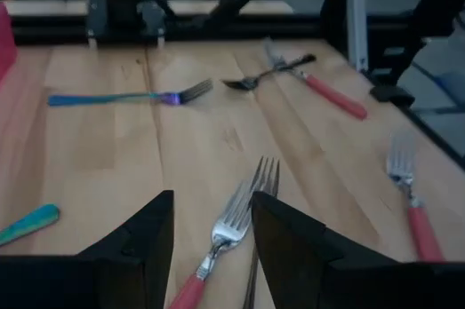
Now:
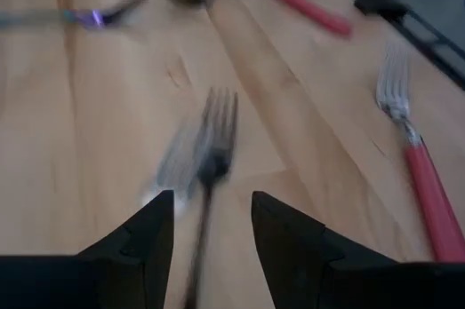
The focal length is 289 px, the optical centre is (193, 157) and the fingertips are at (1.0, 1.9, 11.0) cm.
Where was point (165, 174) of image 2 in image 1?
[229, 218]
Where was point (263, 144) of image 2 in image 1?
[298, 201]
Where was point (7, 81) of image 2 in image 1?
[114, 140]
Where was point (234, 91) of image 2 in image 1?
[277, 160]
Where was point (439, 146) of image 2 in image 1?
[437, 210]
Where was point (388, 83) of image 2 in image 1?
[395, 158]
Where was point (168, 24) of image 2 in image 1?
[225, 104]
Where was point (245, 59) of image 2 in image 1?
[283, 133]
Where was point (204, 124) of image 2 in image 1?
[254, 185]
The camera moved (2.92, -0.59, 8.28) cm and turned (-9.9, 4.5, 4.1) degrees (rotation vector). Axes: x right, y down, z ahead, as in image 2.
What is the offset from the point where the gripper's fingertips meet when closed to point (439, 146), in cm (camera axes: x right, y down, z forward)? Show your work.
In image 1: (437, 210)
Lens distortion: small
Corrected for the turn = (437, 210) rotated by (9.9, -4.5, -4.1) degrees = (399, 142)
Shift in x = 399 - 439 = -40 px
Pixels from centre = 399 - 193 = 206 px
Depth = (focal length × move right - pixels from centre × move ahead) / shift = (289 × 2.92 - 206 × 8.28) / (-40) = (843.88 - 1705.68) / (-40) = -861.8 / (-40) = 21.5 cm
Right of the camera ≈ 18.6 cm
Down from the camera ≈ -0.9 cm
From the fingertips = (right, down, depth) - fingertips = (18.6, -0.9, 21.5) - (1.0, 1.9, 11.0) = (17.6, -2.8, 10.5) cm
Is that point where the fingertips would close? no
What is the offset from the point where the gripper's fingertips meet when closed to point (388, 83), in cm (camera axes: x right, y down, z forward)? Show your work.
In image 1: (395, 158)
Lens distortion: small
Corrected for the turn = (395, 158) rotated by (9.9, -4.5, -4.1) degrees = (364, 95)
Shift in x = 364 - 388 = -24 px
Pixels from centre = 364 - 193 = 171 px
Depth = (focal length × move right - pixels from centre × move ahead) / shift = (289 × 2.92 - 171 × 8.28) / (-24) = (843.88 - 1415.88) / (-24) = -572 / (-24) = 23.8 cm
Right of the camera ≈ 16.3 cm
Down from the camera ≈ -6.1 cm
From the fingertips = (right, down, depth) - fingertips = (16.3, -6.1, 23.8) - (1.0, 1.9, 11.0) = (15.3, -8.0, 12.8) cm
Is that point where the fingertips would close? no
